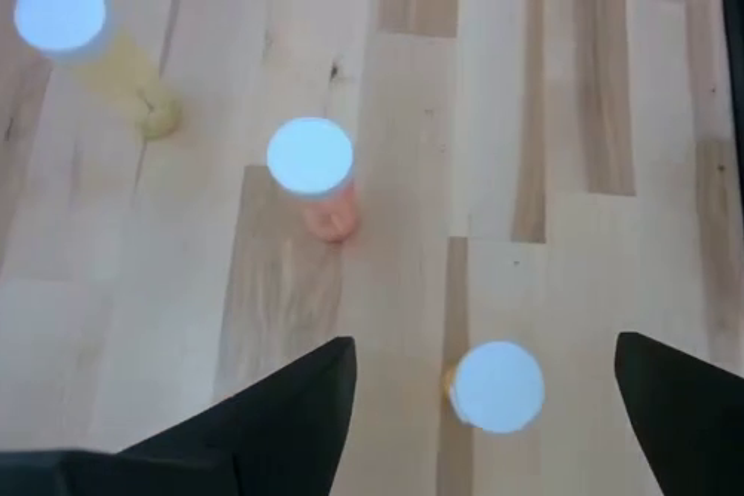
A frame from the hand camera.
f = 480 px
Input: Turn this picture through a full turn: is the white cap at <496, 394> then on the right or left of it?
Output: right
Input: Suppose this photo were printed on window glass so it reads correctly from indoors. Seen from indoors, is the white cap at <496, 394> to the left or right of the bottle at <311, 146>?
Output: right
